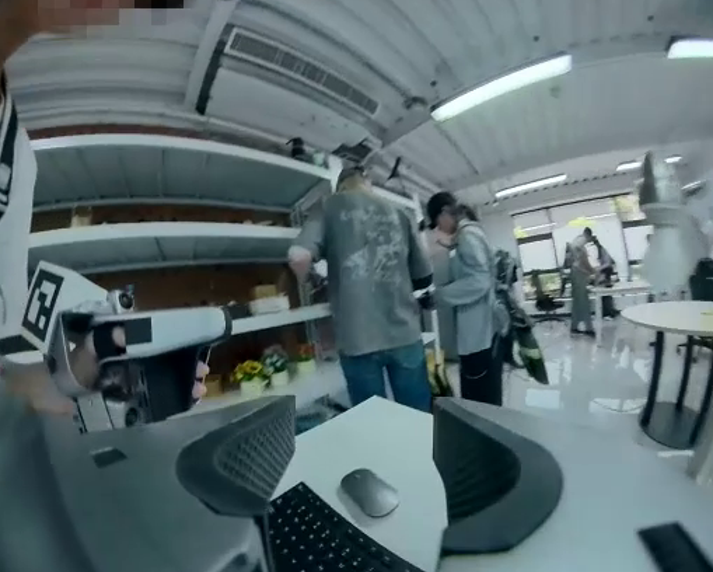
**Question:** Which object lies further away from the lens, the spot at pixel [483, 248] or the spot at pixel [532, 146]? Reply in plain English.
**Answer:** For the spot at pixel [483, 248] versus the spot at pixel [532, 146], the deeper object is the spot at pixel [532, 146].

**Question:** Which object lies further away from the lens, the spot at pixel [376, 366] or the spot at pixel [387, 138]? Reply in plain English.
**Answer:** For the spot at pixel [376, 366] versus the spot at pixel [387, 138], the deeper object is the spot at pixel [387, 138].

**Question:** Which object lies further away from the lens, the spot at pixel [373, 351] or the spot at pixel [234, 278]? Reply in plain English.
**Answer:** For the spot at pixel [373, 351] versus the spot at pixel [234, 278], the deeper object is the spot at pixel [234, 278].

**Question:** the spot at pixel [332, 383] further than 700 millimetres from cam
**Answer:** Yep.

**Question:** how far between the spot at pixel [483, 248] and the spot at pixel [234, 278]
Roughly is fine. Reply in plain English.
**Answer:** The 3D distance between the spot at pixel [483, 248] and the spot at pixel [234, 278] comes to 1572 millimetres.

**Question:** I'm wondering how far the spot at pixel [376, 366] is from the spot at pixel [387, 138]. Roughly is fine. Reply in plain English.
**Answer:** The real-world distance between the spot at pixel [387, 138] and the spot at pixel [376, 366] is approximately 2513 millimetres.

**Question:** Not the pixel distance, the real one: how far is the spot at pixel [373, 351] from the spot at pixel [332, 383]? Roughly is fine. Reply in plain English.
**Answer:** A string stretched from the spot at pixel [373, 351] to the spot at pixel [332, 383] would measure 383 millimetres.

